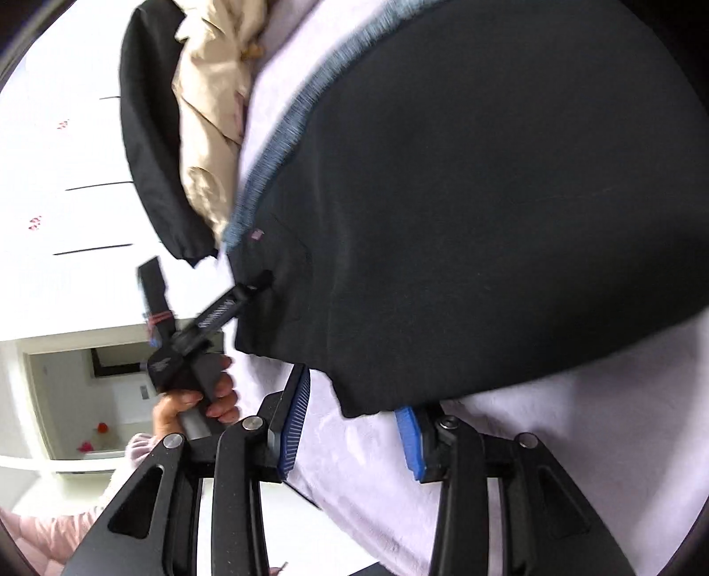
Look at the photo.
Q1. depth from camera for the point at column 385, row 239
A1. 4.7 in

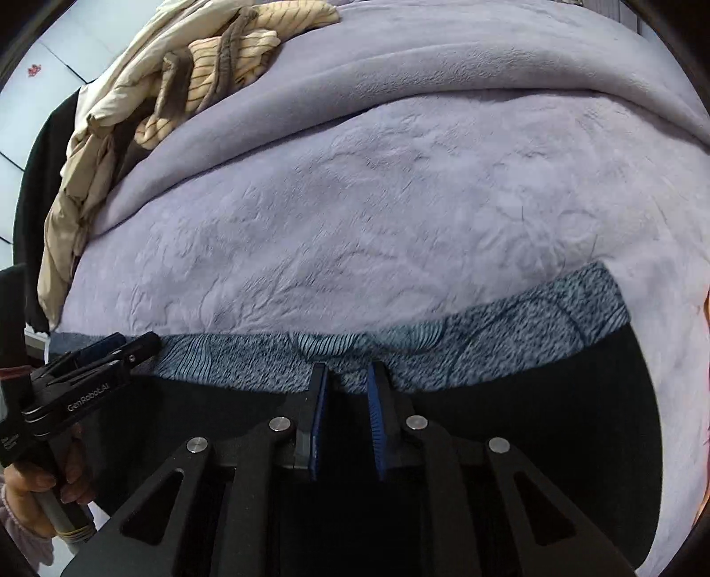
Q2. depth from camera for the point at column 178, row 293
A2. 6.3 in

